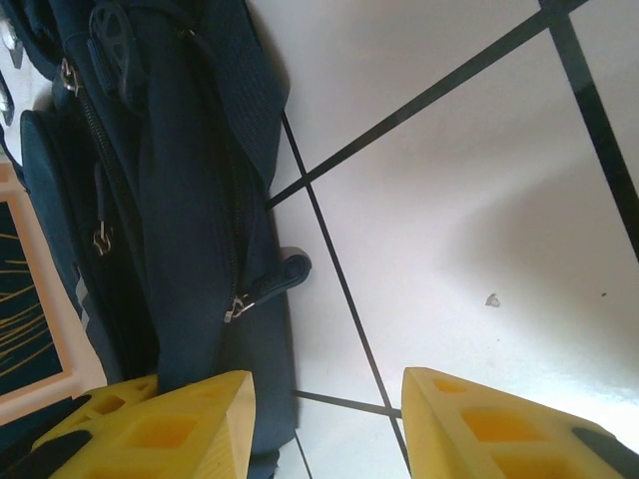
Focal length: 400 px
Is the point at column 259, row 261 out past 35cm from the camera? No
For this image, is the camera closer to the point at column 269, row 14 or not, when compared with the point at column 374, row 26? No
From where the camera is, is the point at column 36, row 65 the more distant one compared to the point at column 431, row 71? Yes
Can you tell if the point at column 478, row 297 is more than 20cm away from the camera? No
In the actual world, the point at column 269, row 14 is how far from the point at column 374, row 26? 5.7cm
